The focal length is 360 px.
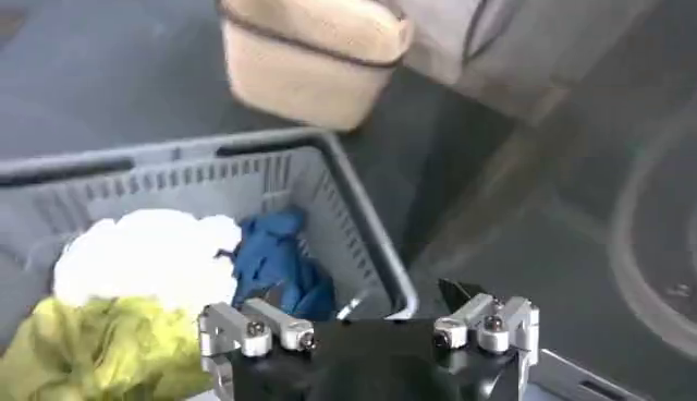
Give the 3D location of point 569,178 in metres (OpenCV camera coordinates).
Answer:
(0.226, -0.023, 0.363)

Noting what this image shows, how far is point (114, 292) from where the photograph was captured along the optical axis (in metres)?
0.433

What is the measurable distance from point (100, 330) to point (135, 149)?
0.217 metres

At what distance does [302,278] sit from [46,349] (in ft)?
1.009

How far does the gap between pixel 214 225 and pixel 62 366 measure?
0.234 m

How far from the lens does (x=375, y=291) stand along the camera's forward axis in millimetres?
491

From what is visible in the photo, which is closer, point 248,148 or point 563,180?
point 563,180

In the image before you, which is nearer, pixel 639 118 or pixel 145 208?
pixel 639 118

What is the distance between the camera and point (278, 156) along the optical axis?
53.4 cm

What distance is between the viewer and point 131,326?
0.406 m

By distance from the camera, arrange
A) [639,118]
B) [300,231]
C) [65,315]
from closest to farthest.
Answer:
[639,118] < [65,315] < [300,231]

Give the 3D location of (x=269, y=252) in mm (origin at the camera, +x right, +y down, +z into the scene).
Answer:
(-118, 79, 553)

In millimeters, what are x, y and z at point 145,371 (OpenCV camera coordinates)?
(-223, 188, 395)

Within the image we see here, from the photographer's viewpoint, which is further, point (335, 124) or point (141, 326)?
point (335, 124)

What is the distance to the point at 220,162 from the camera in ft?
1.644

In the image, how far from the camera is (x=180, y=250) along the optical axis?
19.04 inches

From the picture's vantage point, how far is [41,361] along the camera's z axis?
367mm

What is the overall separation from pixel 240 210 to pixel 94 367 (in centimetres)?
27.0

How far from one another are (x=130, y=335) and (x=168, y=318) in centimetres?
4.5

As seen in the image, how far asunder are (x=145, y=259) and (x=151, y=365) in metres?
0.132

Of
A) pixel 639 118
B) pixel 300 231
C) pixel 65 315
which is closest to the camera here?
pixel 639 118

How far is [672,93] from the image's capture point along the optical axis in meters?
0.267

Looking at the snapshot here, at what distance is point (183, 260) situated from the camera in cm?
48.0
